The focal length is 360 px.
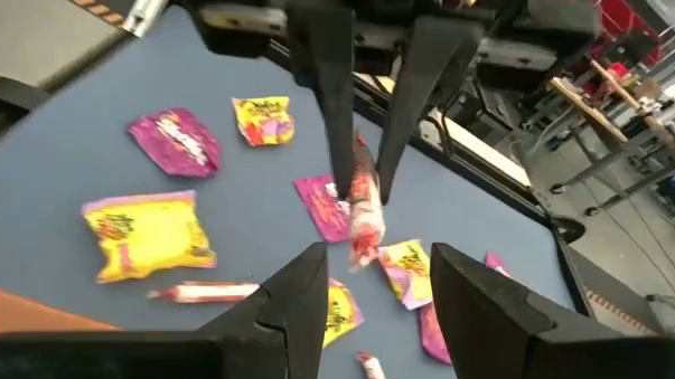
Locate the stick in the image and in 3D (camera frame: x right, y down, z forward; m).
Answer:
(363, 209), at (0.010, 0.007, 0.132)

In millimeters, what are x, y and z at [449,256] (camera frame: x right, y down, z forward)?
(29, 18, 94)

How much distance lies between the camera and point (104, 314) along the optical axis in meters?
0.232

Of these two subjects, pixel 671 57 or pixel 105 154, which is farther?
pixel 671 57

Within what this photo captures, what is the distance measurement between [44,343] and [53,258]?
254 mm

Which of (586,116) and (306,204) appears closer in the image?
(306,204)

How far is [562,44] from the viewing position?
0.156 meters

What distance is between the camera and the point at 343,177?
152 mm

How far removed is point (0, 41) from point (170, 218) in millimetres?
1456

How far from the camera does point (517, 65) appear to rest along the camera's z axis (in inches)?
6.87

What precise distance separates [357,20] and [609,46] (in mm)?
4706

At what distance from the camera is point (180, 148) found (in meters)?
0.334

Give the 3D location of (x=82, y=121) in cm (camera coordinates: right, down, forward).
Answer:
(-21.1, -5.6, 30.3)

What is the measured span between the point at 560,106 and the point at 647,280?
1917mm

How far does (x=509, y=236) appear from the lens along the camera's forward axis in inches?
23.01

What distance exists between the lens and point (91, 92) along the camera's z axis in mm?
325

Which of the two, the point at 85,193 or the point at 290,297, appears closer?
the point at 290,297

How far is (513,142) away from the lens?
3.581 metres
